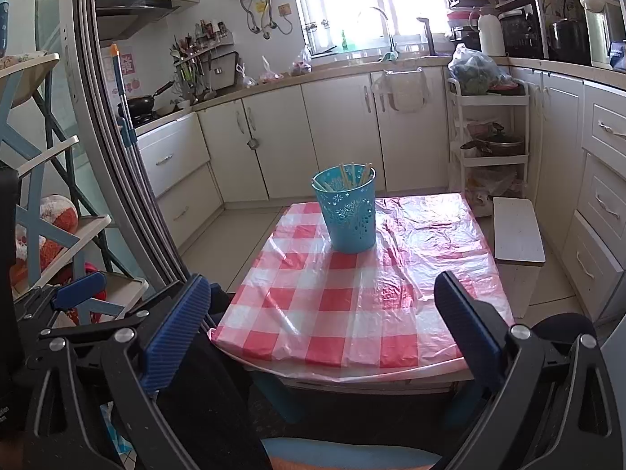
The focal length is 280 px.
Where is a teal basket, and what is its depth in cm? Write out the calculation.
Pixel: (348, 211)
Edges: (321, 210), (375, 210)
Span in pixels = 375 - 321 = 54 px
Physical span ≈ 10.7 cm
Depth = focal length * physical span / span in pixels = 280 * 10.7 / 54 = 55.5 cm
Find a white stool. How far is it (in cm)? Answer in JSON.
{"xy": [518, 242], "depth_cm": 68.9}
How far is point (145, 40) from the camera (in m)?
1.619
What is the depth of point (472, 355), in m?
0.075
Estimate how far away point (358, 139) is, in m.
1.454
